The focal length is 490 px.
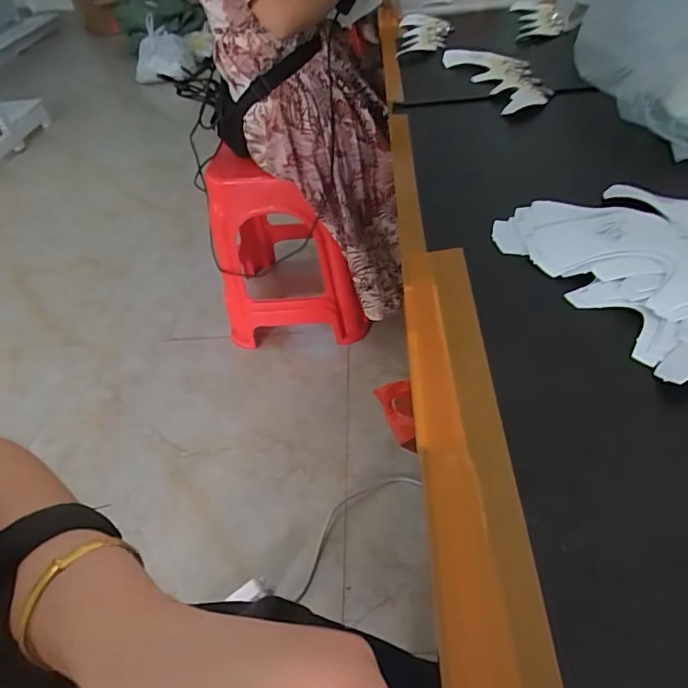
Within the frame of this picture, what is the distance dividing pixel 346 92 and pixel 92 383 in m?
0.965

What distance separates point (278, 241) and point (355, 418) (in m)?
0.642

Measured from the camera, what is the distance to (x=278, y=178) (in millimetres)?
1015

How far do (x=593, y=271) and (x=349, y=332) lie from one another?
973 millimetres

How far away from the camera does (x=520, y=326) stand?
1.128ft

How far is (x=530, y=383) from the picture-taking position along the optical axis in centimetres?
34.9

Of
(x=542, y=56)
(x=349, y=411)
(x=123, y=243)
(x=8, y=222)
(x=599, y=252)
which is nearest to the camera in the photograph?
(x=599, y=252)

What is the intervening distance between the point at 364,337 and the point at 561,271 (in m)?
0.968

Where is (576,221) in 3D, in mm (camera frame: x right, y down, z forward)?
(170, -90, 357)

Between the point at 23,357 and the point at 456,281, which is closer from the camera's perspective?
the point at 456,281

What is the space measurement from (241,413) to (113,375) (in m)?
0.379

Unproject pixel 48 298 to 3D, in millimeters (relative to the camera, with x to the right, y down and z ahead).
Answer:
(-928, -142, 1529)

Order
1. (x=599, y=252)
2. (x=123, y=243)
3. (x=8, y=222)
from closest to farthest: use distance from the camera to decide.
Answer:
(x=599, y=252) < (x=123, y=243) < (x=8, y=222)

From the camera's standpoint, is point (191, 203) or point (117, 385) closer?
point (117, 385)

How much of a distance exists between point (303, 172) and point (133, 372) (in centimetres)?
70.6

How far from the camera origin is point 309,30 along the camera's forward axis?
89.5 centimetres

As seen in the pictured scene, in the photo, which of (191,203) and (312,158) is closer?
(312,158)

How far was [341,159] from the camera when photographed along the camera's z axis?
3.360 feet

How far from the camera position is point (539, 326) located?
1.106 ft

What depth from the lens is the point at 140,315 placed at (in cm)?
138.5

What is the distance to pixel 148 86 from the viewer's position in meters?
2.481

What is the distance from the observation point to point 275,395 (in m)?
1.233

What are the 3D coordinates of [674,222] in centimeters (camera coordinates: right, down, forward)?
(22.8, -8.4, 33.6)
